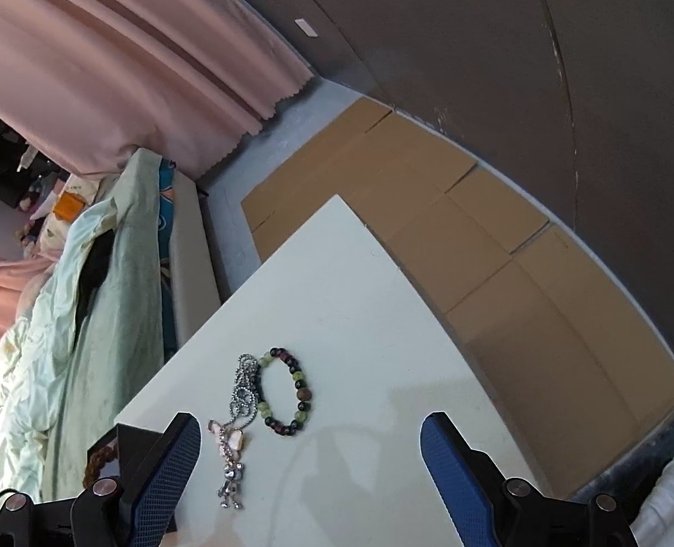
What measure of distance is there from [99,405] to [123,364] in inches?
3.36

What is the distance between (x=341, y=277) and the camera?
259 millimetres

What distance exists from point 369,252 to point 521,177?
58.4cm

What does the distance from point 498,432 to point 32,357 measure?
139.3 cm

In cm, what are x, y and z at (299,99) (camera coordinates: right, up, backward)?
(-16.5, 86.5, -152.4)

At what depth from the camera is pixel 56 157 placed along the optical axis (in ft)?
3.35

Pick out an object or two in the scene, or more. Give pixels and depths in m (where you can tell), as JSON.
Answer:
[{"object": "necklace", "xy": [233, 446]}, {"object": "box", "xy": [131, 440], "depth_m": 0.264}]

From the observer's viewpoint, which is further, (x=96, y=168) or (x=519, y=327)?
(x=96, y=168)

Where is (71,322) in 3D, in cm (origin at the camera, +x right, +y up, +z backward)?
(-64.4, -9.3, -64.3)

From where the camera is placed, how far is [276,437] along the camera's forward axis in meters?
0.23

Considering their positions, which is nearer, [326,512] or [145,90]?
[326,512]

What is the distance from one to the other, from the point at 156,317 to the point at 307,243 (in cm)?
50.4

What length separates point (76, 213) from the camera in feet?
3.78

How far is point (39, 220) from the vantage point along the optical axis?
1.58 metres

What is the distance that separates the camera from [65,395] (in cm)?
57.7

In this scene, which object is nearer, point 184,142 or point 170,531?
point 170,531

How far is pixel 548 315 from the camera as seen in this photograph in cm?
53.2

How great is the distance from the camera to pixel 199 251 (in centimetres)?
103.9
